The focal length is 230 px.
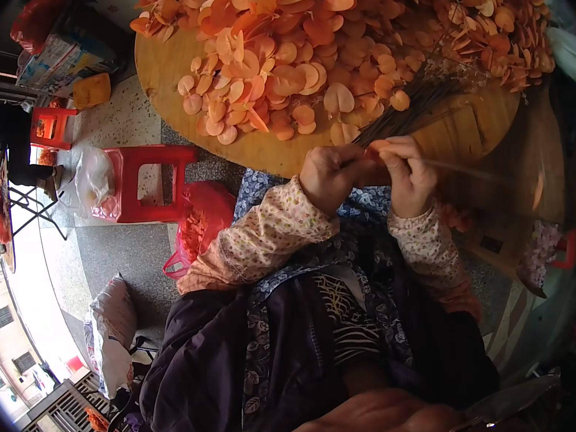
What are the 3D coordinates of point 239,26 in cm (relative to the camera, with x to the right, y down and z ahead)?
(-6.3, -23.9, 20.7)

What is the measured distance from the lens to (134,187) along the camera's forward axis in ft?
2.284

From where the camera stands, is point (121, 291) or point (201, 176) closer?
point (201, 176)

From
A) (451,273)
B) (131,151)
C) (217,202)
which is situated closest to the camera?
(451,273)

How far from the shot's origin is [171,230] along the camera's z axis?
1160 mm

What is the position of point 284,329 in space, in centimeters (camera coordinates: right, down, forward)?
(-0.3, 9.8, 17.8)

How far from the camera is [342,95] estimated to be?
0.274 meters

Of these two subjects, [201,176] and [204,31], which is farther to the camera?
[201,176]

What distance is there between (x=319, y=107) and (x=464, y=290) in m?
0.352

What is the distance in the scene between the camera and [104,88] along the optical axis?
3.362 feet

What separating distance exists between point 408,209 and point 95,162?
917 mm

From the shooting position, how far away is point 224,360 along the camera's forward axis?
15.3cm

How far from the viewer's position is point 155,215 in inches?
31.24

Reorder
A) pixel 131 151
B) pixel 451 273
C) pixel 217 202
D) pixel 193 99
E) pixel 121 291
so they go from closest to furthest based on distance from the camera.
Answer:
1. pixel 451 273
2. pixel 193 99
3. pixel 131 151
4. pixel 217 202
5. pixel 121 291

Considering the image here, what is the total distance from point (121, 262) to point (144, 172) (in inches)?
26.47

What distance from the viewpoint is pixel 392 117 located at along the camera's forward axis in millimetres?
279

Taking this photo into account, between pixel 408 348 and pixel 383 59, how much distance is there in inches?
14.40

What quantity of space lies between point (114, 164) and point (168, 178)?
49.9cm

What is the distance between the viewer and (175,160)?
0.898 metres

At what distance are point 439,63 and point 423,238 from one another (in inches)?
11.45

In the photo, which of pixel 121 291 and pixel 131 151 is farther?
pixel 121 291

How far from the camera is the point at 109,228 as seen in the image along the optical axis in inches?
47.36

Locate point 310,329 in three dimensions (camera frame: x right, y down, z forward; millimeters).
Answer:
(20, 98, 177)
